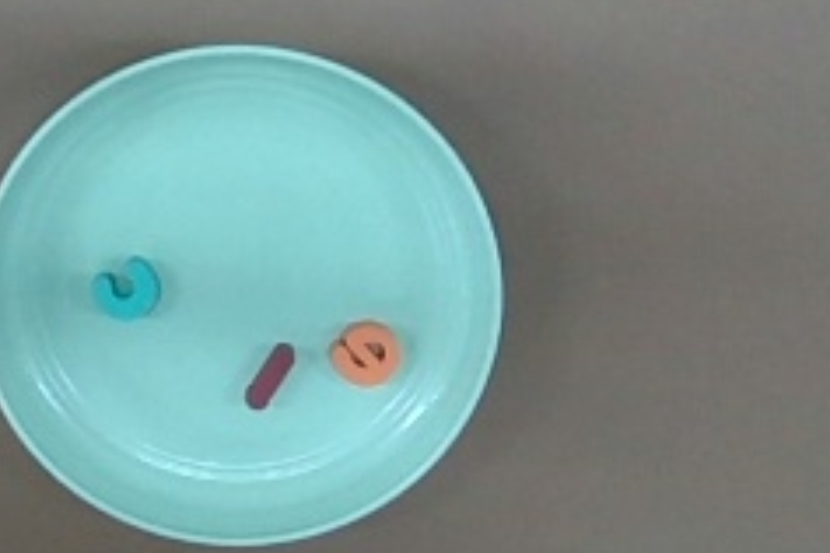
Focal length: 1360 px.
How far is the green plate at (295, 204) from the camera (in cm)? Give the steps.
Physical size ≈ 19.8 cm
Opposite edges: (56, 476), (418, 115)
Apparent size = √((418 - 56)² + (476 - 115)²) = 511 px
Depth = focal length × physical size / apparent size = 1360 × 19.8 / 511 = 52.7 cm
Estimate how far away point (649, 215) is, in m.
0.528
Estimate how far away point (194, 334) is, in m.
0.536
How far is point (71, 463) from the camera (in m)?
0.529
